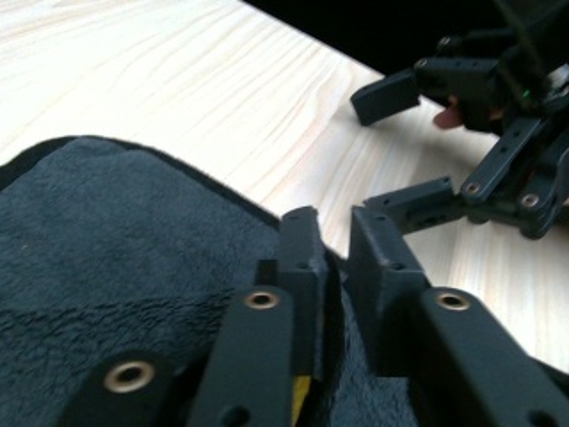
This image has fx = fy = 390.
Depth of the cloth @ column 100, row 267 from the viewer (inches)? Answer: 5.5 in.
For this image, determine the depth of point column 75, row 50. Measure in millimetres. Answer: 223 mm.
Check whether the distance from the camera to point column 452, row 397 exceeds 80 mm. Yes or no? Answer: No.
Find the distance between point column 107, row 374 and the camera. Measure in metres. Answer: 0.057 m.
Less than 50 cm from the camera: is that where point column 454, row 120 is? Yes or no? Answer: Yes.
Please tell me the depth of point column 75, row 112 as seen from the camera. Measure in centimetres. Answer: 19.2 cm.
